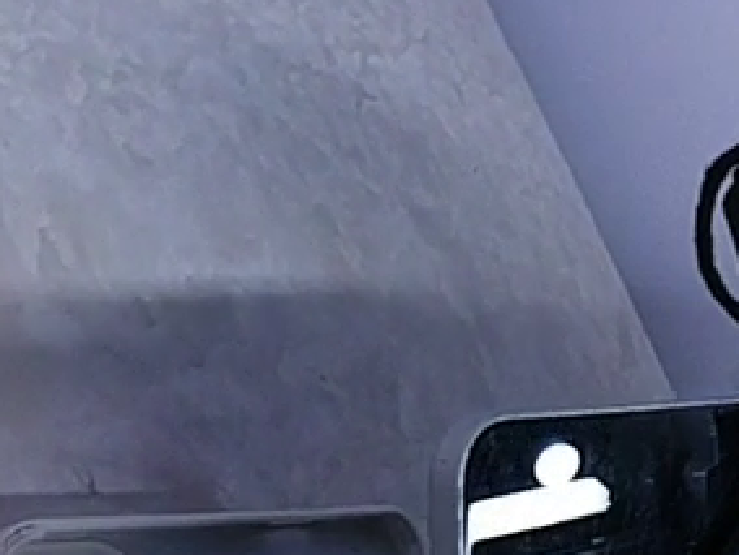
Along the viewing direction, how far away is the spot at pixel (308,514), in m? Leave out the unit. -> 0.246
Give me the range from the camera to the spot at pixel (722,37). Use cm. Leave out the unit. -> 71.0
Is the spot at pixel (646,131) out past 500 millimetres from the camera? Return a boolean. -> True
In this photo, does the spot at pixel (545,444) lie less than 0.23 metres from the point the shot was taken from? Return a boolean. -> True
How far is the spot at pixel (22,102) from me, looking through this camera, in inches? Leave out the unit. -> 9.1
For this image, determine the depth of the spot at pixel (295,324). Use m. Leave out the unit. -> 0.295
